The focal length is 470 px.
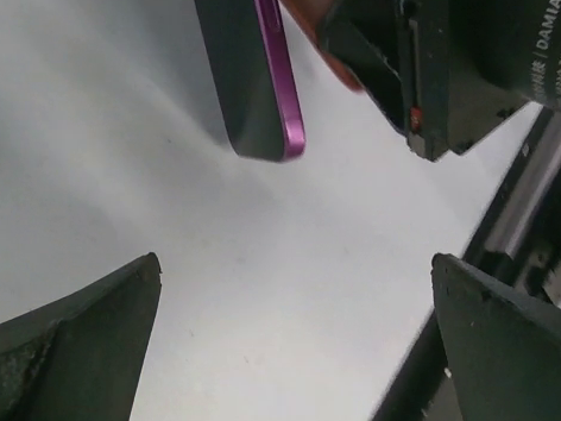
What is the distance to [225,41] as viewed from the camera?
18.6cm

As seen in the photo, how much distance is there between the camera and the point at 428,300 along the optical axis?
29.7 centimetres

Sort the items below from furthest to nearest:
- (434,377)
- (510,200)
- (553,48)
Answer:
1. (510,200)
2. (434,377)
3. (553,48)

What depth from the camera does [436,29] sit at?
0.362 ft

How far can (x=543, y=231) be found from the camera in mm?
344

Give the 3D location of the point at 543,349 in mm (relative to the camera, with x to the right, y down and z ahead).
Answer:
(46, 24, 78)

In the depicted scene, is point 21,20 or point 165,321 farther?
point 165,321

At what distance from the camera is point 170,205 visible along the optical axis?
20.3 cm

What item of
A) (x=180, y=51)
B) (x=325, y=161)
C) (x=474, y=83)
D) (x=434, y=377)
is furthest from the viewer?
(x=434, y=377)

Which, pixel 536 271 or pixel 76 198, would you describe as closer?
pixel 76 198

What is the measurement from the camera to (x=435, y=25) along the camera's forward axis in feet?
0.361

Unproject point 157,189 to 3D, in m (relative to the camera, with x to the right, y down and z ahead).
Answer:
(-0.052, -0.009, 0.199)

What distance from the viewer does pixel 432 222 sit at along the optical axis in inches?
11.56

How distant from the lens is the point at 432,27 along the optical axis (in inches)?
4.39

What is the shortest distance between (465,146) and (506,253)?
0.736 feet

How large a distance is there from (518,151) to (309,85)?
0.644 ft

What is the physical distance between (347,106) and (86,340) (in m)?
0.188

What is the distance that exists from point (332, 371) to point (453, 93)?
0.602ft

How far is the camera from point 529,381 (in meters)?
0.084

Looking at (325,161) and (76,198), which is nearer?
(76,198)

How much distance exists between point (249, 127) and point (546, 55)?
0.115 meters

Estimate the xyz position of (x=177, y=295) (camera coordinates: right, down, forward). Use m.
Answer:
(-0.045, 0.038, 0.207)

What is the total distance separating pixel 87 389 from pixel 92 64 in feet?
0.420
